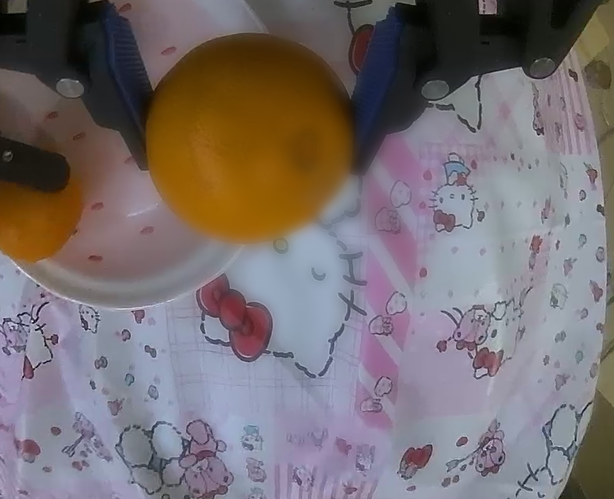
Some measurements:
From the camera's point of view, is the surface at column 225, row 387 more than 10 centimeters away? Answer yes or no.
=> yes
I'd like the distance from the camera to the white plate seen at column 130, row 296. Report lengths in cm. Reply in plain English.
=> From where the picture was taken, the white plate seen at column 130, row 296 is about 19.5 centimeters away.
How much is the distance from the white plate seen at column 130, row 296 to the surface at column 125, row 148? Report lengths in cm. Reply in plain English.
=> The direct distance between the white plate seen at column 130, row 296 and the surface at column 125, row 148 works out to 8.3 centimeters.
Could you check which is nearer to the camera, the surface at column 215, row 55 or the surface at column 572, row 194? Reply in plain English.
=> Looking at the surface at column 215, row 55 and the surface at column 572, row 194, what sits nearer the lens is the surface at column 215, row 55.
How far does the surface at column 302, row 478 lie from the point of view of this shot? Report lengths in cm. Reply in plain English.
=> The surface at column 302, row 478 lies at roughly 25.1 centimeters from the camera.
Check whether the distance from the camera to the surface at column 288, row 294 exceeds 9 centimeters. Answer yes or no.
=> yes
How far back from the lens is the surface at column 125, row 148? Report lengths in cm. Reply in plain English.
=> The surface at column 125, row 148 has a depth from the camera of 19.1 centimeters.
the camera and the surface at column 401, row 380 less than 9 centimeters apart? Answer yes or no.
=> no
